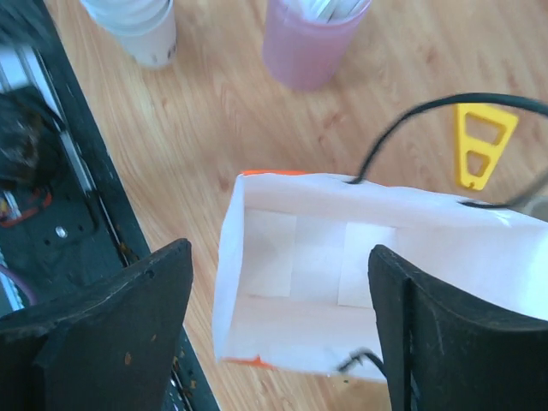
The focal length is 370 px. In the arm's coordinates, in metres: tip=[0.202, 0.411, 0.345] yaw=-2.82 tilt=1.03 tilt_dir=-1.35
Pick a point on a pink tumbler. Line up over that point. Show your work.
Pink tumbler: pixel (304, 44)
Going straight down, the gripper lands at: (250, 253)
Error right in the picture ≈ 0.048 m
Error up in the picture ≈ 0.215 m
Picture right, in the arm's axes = (cos(yaw), sin(yaw)) = (cos(-2.82), sin(-2.82)) = (-0.949, -0.316)
Picture up, in the arm's axes = (-sin(yaw), cos(yaw)) = (0.316, -0.949)
Move = error right · picture right + error up · picture up = 0.048 · (-0.949, -0.316) + 0.215 · (0.316, -0.949) = (0.022, -0.219) m
New position = tip + move = (0.202, 0.411) + (0.022, -0.219) = (0.224, 0.192) m
Distance to move = √(0.022² + (-0.219)²) = 0.220 m
Lined up already (within 0.02 m)? 0.220 ≥ 0.02, so no
